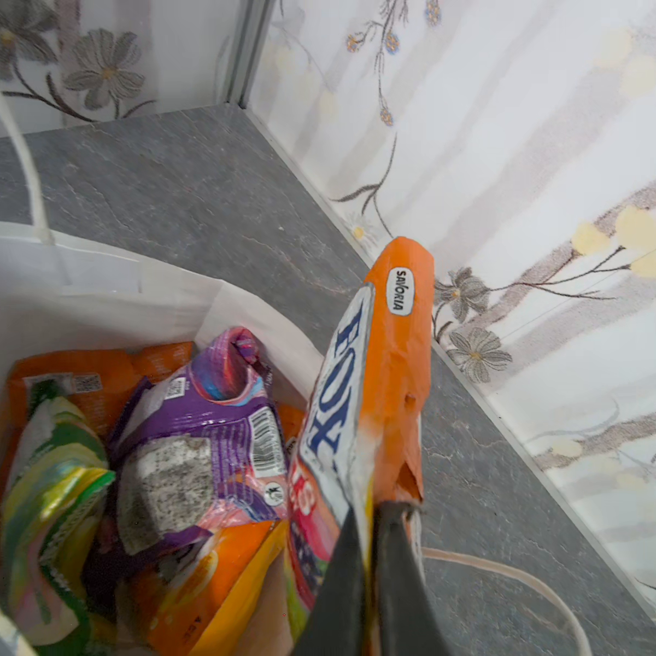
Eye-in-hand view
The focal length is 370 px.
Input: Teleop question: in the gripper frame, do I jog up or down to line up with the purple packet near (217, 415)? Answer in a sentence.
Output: In the tool frame, pointing straight at the purple packet near (217, 415) requires the gripper to move down.
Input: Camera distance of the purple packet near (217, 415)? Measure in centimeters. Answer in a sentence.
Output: The purple packet near (217, 415) lies at roughly 22.2 cm from the camera.
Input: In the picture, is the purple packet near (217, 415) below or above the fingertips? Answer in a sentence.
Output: The purple packet near (217, 415) appears above the fingertips in the picture.
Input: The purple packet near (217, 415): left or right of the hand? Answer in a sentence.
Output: Horizontally, the purple packet near (217, 415) is offset from the gripper to the left.
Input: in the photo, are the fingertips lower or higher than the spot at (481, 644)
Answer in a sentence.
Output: The fingertips are higher in the photo.
